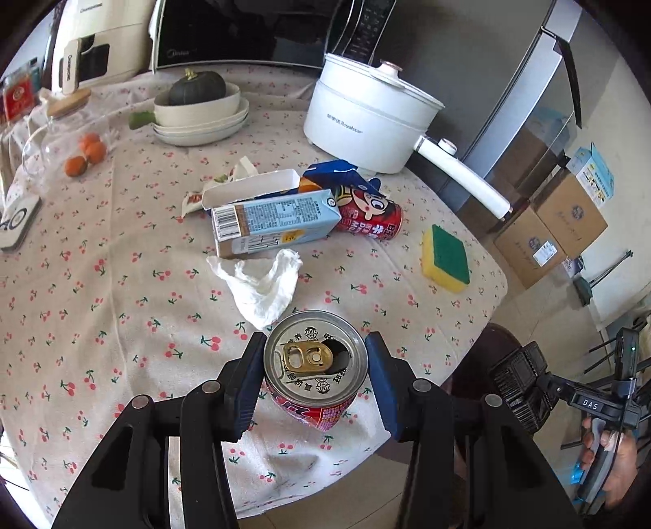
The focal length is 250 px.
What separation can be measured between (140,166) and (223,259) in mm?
231

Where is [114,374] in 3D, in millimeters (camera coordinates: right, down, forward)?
(-169, 82, 142)

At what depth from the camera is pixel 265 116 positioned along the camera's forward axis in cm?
43.2

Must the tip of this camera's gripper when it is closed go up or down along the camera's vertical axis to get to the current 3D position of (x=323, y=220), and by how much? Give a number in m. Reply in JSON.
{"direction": "up", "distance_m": 0.085}

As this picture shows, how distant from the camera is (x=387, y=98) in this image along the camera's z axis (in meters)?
0.29

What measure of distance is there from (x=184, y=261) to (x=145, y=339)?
86 mm

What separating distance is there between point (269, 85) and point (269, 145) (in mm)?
193

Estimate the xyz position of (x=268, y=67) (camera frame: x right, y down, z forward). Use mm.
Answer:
(-104, -435, 382)

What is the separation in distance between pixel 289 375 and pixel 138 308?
172 millimetres

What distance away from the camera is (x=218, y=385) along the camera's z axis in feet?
0.24

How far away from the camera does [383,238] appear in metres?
0.29

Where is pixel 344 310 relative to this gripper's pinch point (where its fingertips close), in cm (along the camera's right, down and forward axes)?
(2.5, -0.1, 10.1)

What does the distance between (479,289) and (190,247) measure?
388mm

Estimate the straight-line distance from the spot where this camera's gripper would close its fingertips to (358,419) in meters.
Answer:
0.10

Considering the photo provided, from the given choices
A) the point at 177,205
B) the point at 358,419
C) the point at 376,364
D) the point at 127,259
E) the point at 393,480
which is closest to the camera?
the point at 376,364

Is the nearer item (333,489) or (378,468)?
(333,489)

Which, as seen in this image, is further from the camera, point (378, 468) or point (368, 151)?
point (378, 468)

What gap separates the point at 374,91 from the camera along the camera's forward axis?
286 mm

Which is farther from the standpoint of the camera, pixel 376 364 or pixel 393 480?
pixel 393 480

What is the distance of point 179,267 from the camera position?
0.22 m

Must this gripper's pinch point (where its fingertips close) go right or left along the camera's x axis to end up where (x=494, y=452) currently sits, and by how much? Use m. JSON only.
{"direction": "right", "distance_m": 0.049}

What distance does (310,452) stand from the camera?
15.6 cm

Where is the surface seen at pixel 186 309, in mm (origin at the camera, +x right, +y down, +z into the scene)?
(-116, 31, 198)

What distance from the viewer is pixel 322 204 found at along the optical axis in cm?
23.1

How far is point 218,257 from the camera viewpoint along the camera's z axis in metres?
0.22

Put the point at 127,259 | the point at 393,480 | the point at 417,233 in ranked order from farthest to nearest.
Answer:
1. the point at 393,480
2. the point at 417,233
3. the point at 127,259

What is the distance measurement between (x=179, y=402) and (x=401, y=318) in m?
0.22
